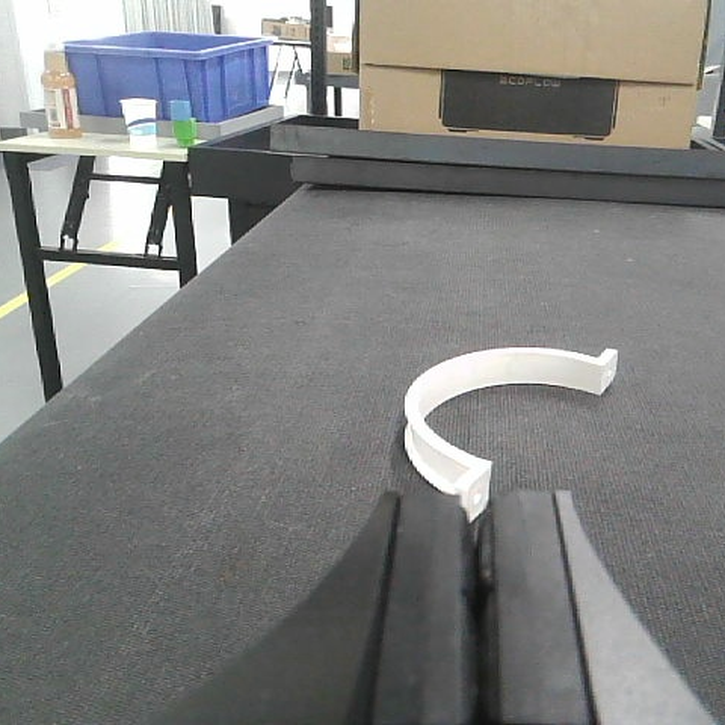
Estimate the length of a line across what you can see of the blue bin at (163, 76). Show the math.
Real span ≈ 45.2 cm
Edges: (70, 72), (269, 81)
Span in the image = √((269 − 70)² + (81 − 72)²) = 199 px
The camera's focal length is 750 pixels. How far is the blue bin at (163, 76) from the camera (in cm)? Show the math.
Depth = focal length × real span / span in the image = 750 × 45.2 / 199 = 170.4 cm
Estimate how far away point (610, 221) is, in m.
0.951
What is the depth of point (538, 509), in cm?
10.3
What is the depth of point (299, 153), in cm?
105.2
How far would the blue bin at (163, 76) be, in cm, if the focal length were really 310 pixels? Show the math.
Depth = focal length × real span / span in the image = 310 × 45.2 / 199 = 70.4 cm
